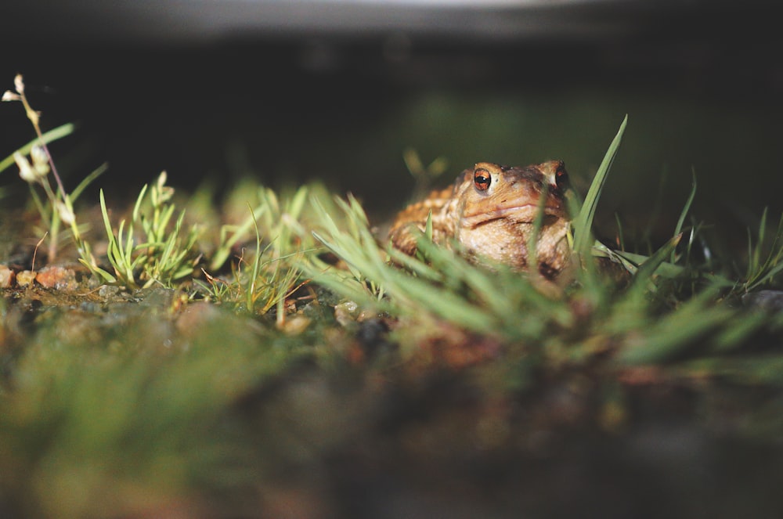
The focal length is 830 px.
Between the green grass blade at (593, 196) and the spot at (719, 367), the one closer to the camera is the spot at (719, 367).
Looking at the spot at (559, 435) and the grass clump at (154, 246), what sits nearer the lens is the spot at (559, 435).
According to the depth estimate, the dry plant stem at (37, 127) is 229 mm from the camera.
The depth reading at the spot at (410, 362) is 189 mm.
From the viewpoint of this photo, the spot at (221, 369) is 180 mm away.
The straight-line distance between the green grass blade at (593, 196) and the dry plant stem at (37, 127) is 153 mm.
